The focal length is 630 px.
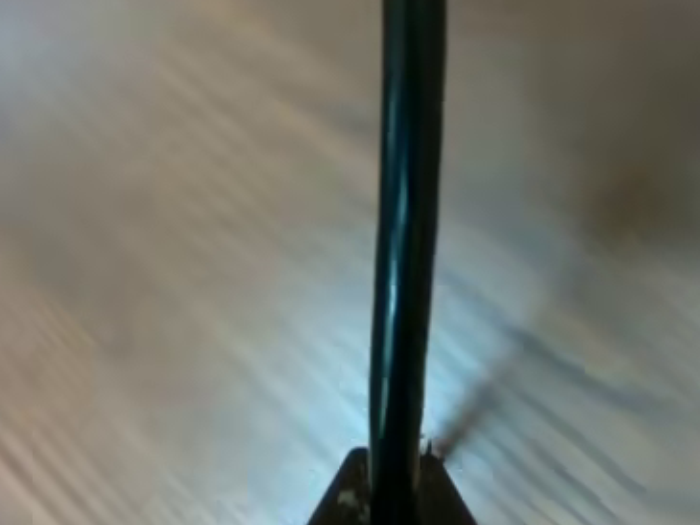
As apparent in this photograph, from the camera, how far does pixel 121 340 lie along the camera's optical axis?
20.6 cm

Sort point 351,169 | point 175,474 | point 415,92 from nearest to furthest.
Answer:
point 415,92 < point 351,169 < point 175,474

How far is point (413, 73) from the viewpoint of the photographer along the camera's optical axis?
68 millimetres

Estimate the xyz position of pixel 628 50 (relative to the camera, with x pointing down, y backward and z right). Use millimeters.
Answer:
(-44, -123, 57)

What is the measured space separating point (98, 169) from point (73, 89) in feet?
0.08

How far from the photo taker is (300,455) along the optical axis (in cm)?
18.7

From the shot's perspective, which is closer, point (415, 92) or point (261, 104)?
point (415, 92)

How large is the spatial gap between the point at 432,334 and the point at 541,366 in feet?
0.09

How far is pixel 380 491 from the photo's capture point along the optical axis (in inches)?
3.08

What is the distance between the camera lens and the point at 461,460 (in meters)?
0.16

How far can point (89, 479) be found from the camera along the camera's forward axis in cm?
23.1

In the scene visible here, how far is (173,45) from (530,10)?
0.10 meters

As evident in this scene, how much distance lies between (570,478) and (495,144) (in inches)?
3.32

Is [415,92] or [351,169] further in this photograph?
[351,169]

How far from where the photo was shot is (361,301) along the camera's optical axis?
164 mm

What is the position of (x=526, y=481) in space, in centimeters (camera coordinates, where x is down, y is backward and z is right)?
(5.6, -15.7, 4.6)

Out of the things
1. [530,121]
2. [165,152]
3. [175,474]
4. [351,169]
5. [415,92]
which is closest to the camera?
[415,92]

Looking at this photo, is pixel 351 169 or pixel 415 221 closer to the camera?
pixel 415 221

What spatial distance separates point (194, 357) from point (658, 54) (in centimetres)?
15.0

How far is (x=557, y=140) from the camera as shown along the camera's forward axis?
5.24 inches

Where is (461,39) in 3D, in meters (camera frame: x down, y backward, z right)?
(-0.050, -0.137, 0.025)

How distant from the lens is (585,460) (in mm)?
148
